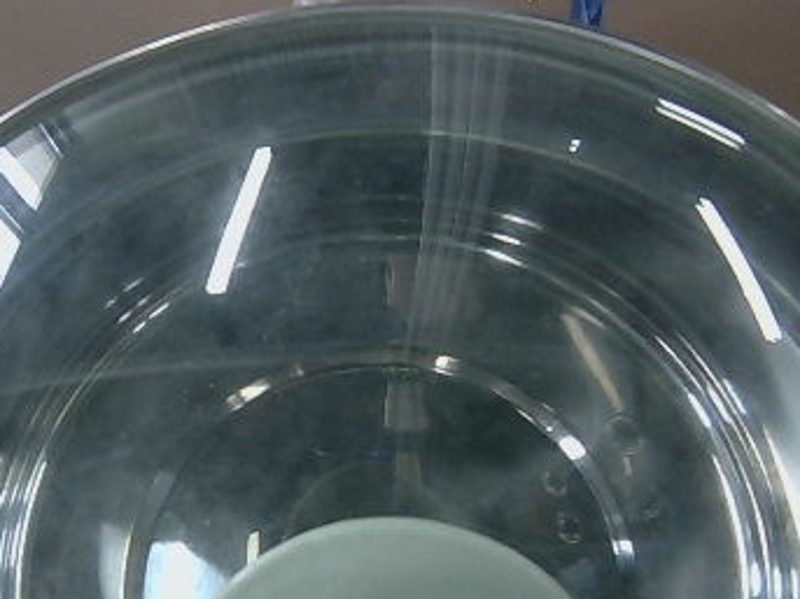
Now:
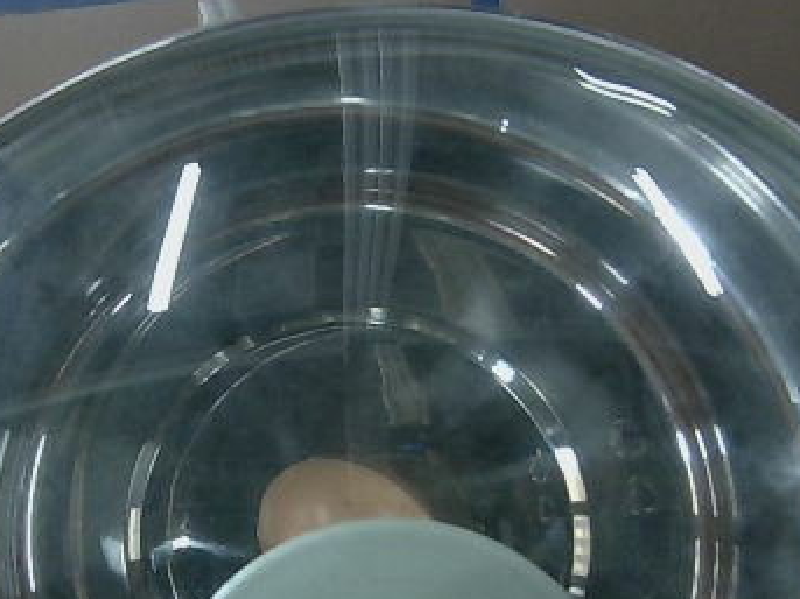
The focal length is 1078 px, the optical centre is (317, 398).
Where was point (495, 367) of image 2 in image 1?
[567, 435]
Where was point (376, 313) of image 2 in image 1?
[446, 361]
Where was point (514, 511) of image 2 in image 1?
hidden
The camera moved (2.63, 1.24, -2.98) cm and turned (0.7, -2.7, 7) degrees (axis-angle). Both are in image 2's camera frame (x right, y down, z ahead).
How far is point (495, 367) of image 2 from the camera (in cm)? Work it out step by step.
Same point in image 1: (567, 435)
Lens distortion: small
With the camera's turn undone = (567, 435) rotated by (-0.7, 2.7, -7) degrees = (625, 414)
Disparity in x = 625 - 495 = 130 px
Pixels from centre = 625 - 317 = 308 px
Depth = (focal length * move right - pixels from centre * move ahead) / disparity = (1078 * 2.63 - 308 * (-2.98)) / 130 = (2835.14 - (-917.84)) / 130 = 3752.98 / 130 = 28.9 cm
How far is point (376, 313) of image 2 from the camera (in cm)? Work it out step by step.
Same point in image 1: (446, 361)
Lens distortion: small
With the camera's turn undone = (446, 361) rotated by (-0.7, 2.7, -7) degrees = (493, 355)
Disparity in x = 493 - 376 = 117 px
Pixels from centre = 493 - 317 = 176 px
Depth = (focal length * move right - pixels from centre * move ahead) / disparity = (1078 * 2.63 - 176 * (-2.98)) / 117 = (2835.14 - (-524.48)) / 117 = 3359.62 / 117 = 28.7 cm
